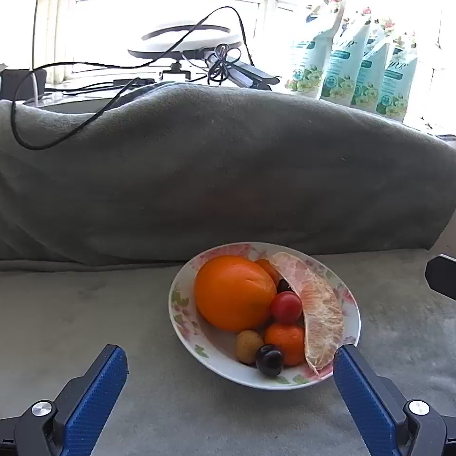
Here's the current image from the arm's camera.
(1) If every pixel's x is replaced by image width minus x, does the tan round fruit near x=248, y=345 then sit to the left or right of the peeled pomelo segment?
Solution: right
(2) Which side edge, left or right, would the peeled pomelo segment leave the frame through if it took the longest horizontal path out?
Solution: left
